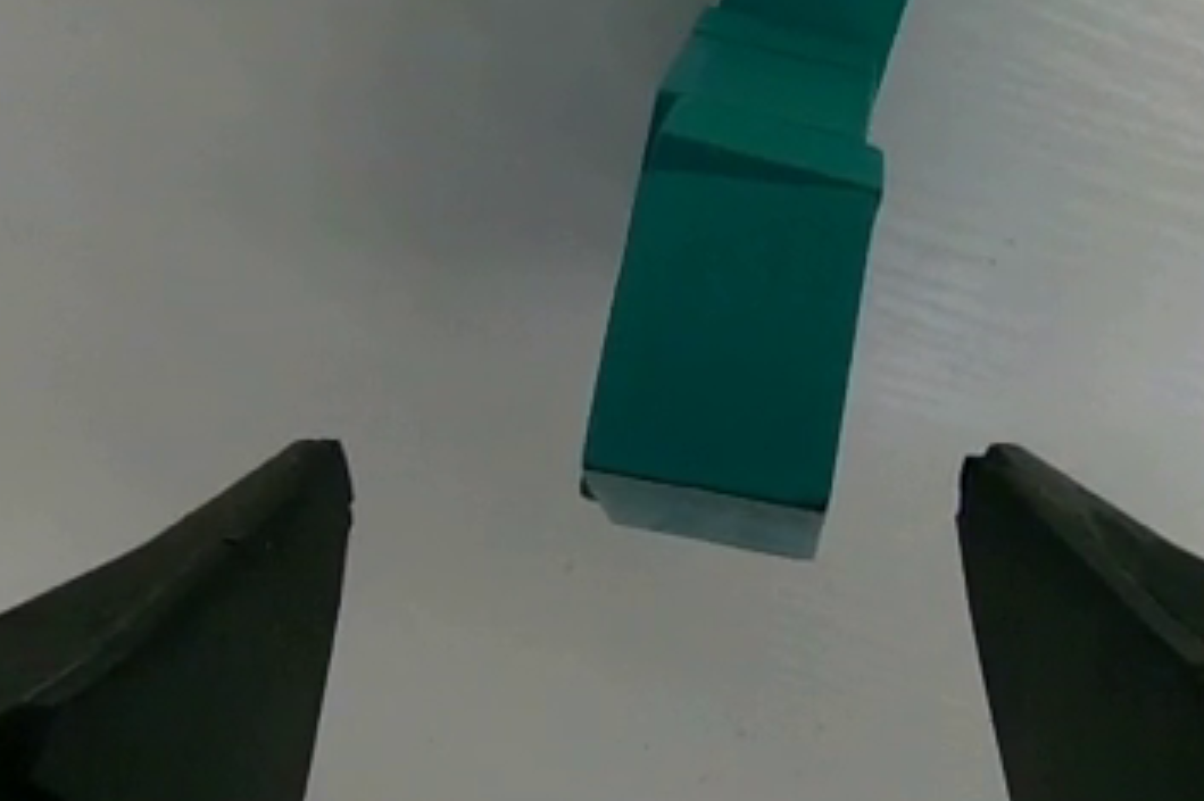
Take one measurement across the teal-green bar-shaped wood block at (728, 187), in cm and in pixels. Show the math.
Physical size ≈ 2.5 cm
Edges: (641, 172), (873, 214)
Apparent size = sqrt((873 - 641)^2 + (214 - 172)^2) = 236 px
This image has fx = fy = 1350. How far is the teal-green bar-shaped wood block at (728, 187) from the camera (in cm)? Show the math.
Distance = focal length * physical size / apparent size = 1350 * 2.5 / 236 = 14.3 cm
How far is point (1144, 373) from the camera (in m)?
0.242
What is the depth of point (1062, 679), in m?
0.112
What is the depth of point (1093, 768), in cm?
10.5
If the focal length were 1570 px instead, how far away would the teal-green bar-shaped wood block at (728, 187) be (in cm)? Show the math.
Distance = focal length * physical size / apparent size = 1570 * 2.5 / 236 = 16.6 cm
